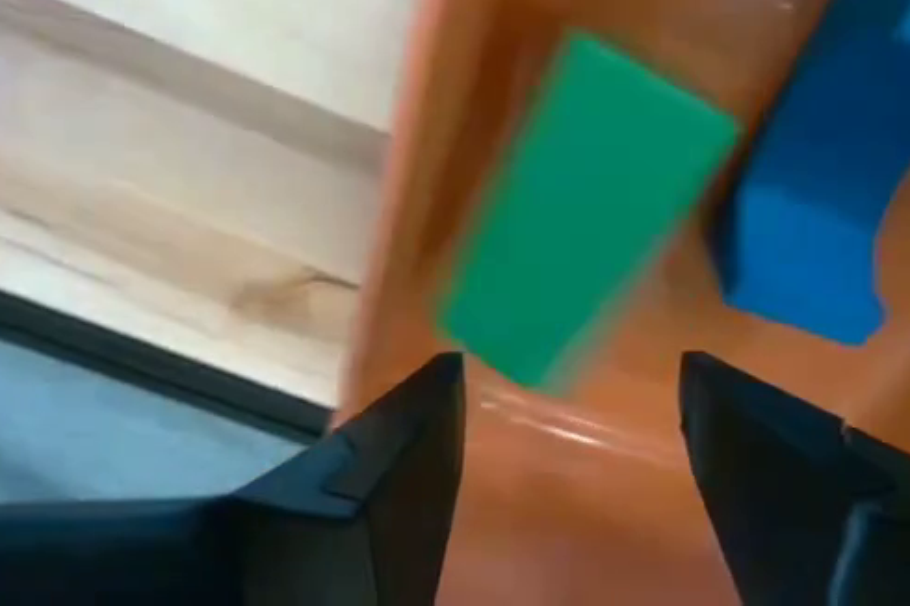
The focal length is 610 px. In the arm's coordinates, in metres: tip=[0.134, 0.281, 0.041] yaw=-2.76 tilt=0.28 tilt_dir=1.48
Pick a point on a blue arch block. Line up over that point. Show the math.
Blue arch block: at (864, 160)
Where the gripper would land: (585, 324)
Offset right in the image ≈ 0.049 m
Offset up in the image ≈ 0.031 m
Image right, in the arm's axes = (cos(yaw), sin(yaw)) = (cos(-2.76), sin(-2.76)) = (-0.928, -0.372)
Image up, in the arm's axes = (-sin(yaw), cos(yaw)) = (0.372, -0.928)
Move = offset right * image right + offset up * image up = 0.049 * (-0.928, -0.372) + 0.031 * (0.372, -0.928) = (-0.034, -0.047) m
Target = tip + move = (0.134, 0.281) + (-0.034, -0.047) = (0.100, 0.234) m
Distance to move = sqrt((-0.034)^2 + (-0.047)^2) = 0.058 m
Lined up before moving (within 0.02 m)? 0.058 >= 0.02, so no
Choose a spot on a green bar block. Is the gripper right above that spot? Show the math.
Green bar block: at (584, 214)
Where the gripper would land: (585, 324)
Offset right in the image ≈ -0.001 m
Offset up in the image ≈ 0.023 m
Image right, in the arm's axes = (cos(yaw), sin(yaw)) = (cos(-2.76), sin(-2.76)) = (-0.928, -0.372)
Image up, in the arm's axes = (-sin(yaw), cos(yaw)) = (0.372, -0.928)
Move = offset right * image right + offset up * image up = -0.001 * (-0.928, -0.372) + 0.023 * (0.372, -0.928) = (0.009, -0.021) m
Target = tip + move = (0.134, 0.281) + (0.009, -0.021) = (0.143, 0.260) m
Distance to move = sqrt(0.009^2 + (-0.021)^2) = 0.023 m
Lined up (within 0.02 m)? 0.023 >= 0.02, so no
